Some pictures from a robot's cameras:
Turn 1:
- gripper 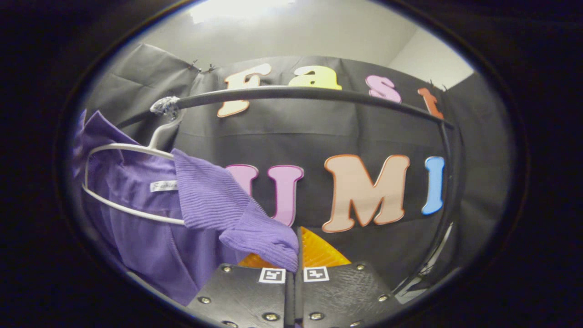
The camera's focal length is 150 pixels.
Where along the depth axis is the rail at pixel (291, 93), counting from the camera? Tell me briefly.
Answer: Looks like 14.9 cm.
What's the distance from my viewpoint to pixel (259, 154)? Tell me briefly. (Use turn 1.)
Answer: Maybe 51.3 cm.
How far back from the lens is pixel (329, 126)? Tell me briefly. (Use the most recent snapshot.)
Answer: About 49.7 cm from the camera.
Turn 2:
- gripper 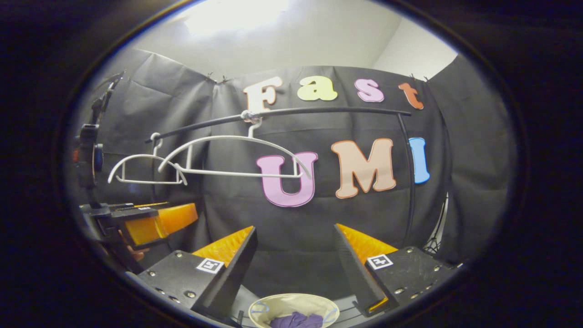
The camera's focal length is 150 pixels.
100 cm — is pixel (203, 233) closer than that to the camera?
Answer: Yes.
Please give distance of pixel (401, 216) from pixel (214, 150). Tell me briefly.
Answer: roughly 113.3 cm
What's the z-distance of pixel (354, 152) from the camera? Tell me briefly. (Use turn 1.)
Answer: 46.9 cm.
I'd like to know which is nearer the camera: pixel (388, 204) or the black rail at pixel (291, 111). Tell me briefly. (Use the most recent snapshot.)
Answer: The black rail at pixel (291, 111) is nearer.
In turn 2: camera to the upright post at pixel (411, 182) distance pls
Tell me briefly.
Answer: Roughly 33.6 cm from the viewpoint.
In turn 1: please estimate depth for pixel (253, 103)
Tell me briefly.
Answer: Roughly 55.2 cm.
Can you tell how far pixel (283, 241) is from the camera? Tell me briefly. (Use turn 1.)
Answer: Around 10.5 cm.
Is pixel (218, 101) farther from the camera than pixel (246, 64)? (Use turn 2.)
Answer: No.
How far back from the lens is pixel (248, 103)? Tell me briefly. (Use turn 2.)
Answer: Somewhere near 80.3 cm.
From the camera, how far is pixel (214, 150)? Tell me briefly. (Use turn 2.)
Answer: I'd estimate 73.9 cm.
